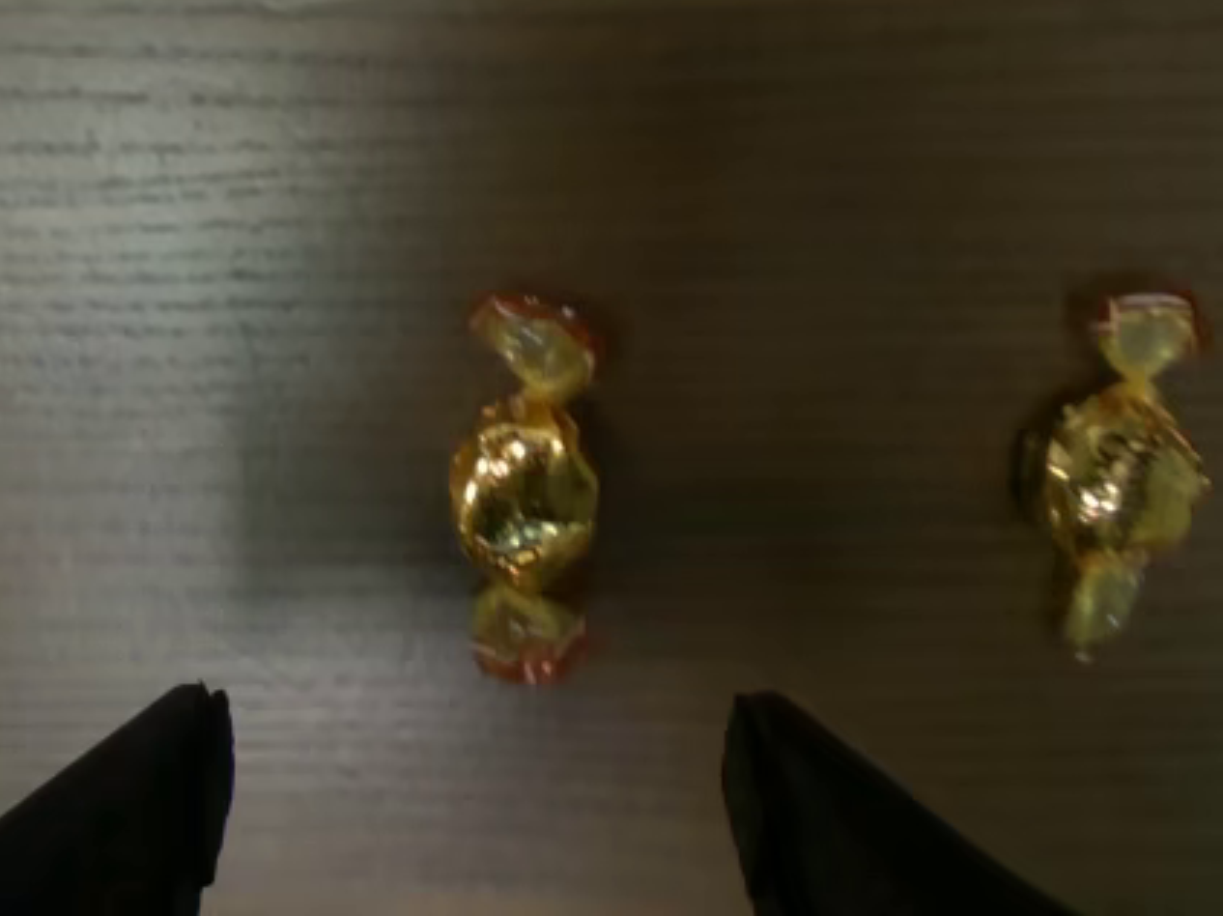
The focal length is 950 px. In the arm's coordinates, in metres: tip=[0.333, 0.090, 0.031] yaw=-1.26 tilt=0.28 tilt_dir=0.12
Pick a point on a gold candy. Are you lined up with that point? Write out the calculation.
Gold candy: at (526, 488)
Where the gripper would land: (482, 569)
Error right in the picture ≈ 0.005 m
Error up in the picture ≈ 0.013 m
Picture right, in the arm's axes = (cos(yaw), sin(yaw)) = (cos(-1.26), sin(-1.26)) = (0.306, -0.952)
Picture up, in the arm's axes = (-sin(yaw), cos(yaw)) = (0.952, 0.306)
Move = error right · picture right + error up · picture up = 0.005 · (0.306, -0.952) + 0.013 · (0.952, 0.306) = (0.014, -0.001) m
New position = tip + move = (0.333, 0.090) + (0.014, -0.001) = (0.347, 0.089) m
Distance to move = √(0.014² + (-0.001)²) = 0.014 m
Lined up (within 0.02 m)? 0.014 < 0.02, so yes
